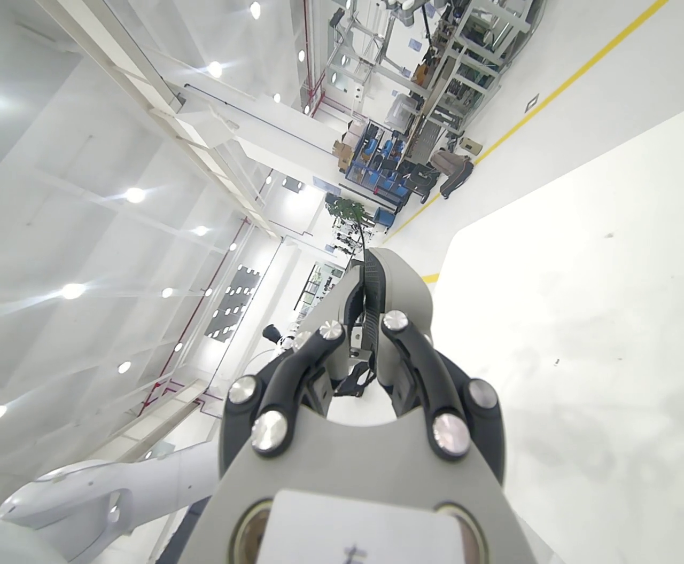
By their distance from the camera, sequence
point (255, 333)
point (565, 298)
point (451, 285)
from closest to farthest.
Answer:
point (565, 298)
point (451, 285)
point (255, 333)

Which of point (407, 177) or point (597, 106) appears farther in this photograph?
point (407, 177)

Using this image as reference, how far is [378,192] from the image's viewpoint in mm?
4984

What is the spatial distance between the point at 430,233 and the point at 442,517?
10.598ft

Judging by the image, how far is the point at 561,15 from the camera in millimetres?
2146

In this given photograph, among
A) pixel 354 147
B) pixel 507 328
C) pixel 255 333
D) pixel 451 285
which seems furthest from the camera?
pixel 255 333

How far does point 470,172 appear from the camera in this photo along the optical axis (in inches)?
104.49

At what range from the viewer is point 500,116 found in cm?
251.8

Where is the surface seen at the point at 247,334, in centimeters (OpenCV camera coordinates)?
(-345.6, 211.5, 713.7)

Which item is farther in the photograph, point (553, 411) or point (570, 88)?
point (570, 88)

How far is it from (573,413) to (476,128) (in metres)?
3.53

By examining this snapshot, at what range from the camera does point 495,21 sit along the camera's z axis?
9.393 ft

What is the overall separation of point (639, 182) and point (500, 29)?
12.672 feet

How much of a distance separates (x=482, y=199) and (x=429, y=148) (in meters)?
2.16

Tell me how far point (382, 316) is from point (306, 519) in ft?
0.19

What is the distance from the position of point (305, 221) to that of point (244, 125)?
3.24 meters

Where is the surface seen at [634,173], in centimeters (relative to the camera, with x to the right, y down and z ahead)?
(41.7, -13.8, 36.5)

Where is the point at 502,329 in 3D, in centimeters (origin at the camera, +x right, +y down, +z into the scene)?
(28.2, 13.3, 47.9)

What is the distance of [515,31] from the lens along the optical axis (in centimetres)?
269.0

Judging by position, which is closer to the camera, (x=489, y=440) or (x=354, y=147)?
(x=489, y=440)

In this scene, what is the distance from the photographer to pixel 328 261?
7569mm

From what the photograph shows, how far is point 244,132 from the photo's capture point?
14.989ft

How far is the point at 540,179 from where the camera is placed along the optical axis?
155.0 centimetres
